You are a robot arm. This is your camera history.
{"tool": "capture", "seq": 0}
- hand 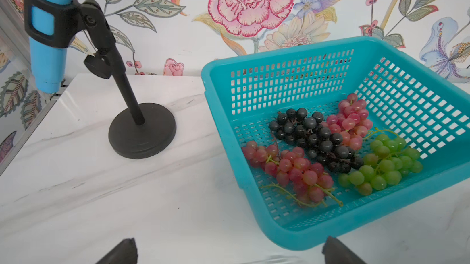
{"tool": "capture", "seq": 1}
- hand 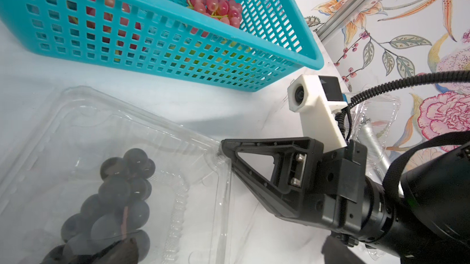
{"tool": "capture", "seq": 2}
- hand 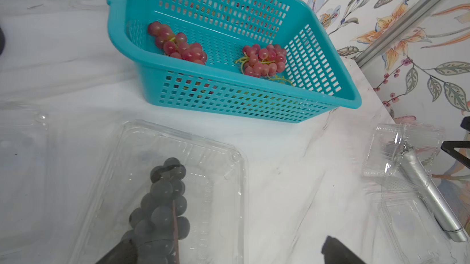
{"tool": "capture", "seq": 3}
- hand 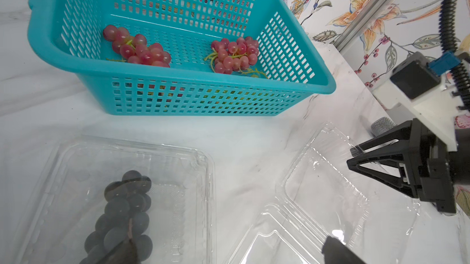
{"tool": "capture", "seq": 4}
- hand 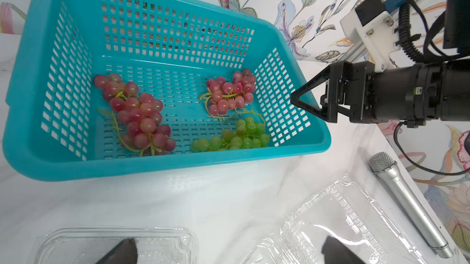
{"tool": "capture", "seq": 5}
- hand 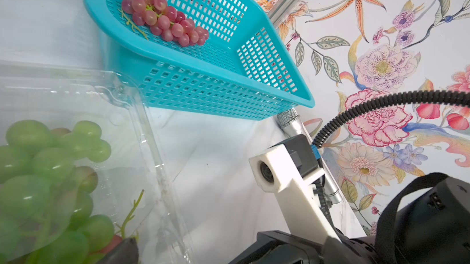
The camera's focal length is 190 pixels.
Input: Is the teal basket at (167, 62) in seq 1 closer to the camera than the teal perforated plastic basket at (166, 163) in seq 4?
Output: No
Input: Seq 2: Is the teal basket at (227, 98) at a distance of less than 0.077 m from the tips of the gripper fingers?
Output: No
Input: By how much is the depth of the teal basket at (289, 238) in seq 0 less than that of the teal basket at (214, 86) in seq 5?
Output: 0.061 m
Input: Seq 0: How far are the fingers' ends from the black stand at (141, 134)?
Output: 0.273 m
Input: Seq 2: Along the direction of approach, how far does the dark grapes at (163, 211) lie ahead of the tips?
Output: 0.060 m
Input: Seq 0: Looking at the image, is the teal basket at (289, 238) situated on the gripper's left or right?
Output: Right
